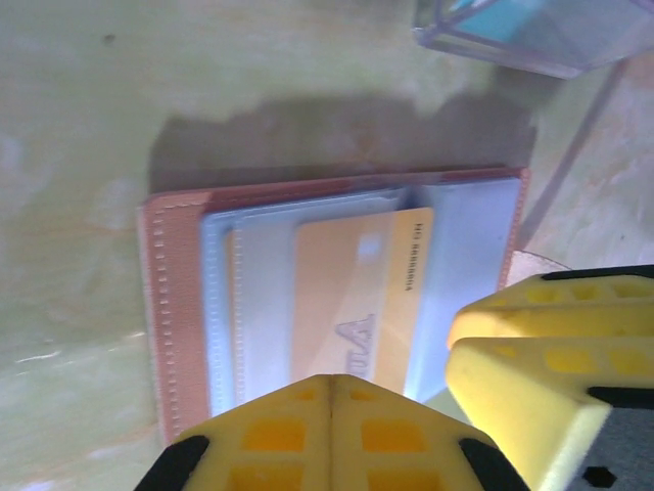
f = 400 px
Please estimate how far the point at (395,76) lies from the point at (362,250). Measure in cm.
Measured in 3D, the distance from the point at (395,76) to the point at (362,250) is 5.4 cm.

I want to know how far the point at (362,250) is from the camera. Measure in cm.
From the lens, the point at (362,250) is about 12.3 cm away.

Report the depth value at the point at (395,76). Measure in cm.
From where the picture was taken, the point at (395,76) is about 12.2 cm away.

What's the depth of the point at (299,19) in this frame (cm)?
The photo places the point at (299,19) at a depth of 9.9 cm.

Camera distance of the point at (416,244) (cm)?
The point at (416,244) sits 13.7 cm from the camera.

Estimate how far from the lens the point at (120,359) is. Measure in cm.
The point at (120,359) appears at a camera distance of 10.0 cm.

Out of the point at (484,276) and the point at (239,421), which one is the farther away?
Between the point at (484,276) and the point at (239,421), the greater distance from the camera belongs to the point at (484,276).

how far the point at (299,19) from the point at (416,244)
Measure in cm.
The vector from the point at (299,19) to the point at (416,244) has a length of 7.7 cm.

